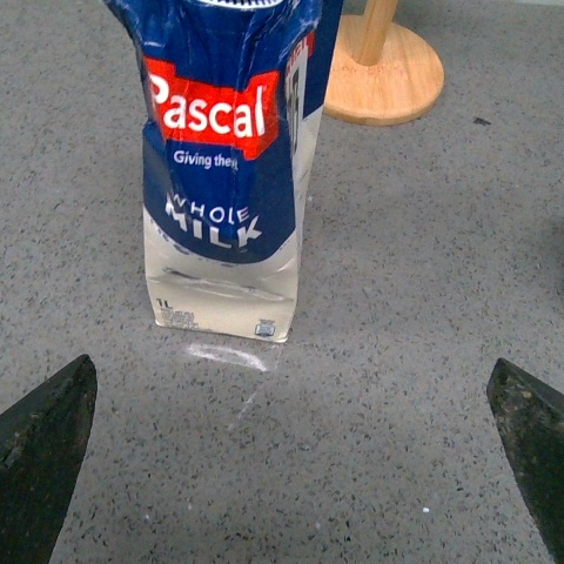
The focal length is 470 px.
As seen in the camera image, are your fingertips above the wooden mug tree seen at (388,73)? no
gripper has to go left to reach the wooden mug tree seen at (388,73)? no
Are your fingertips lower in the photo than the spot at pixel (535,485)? no
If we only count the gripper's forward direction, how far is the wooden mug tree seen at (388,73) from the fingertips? 33 centimetres
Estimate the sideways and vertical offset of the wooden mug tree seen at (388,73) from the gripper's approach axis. right: 10 centimetres / up: 3 centimetres
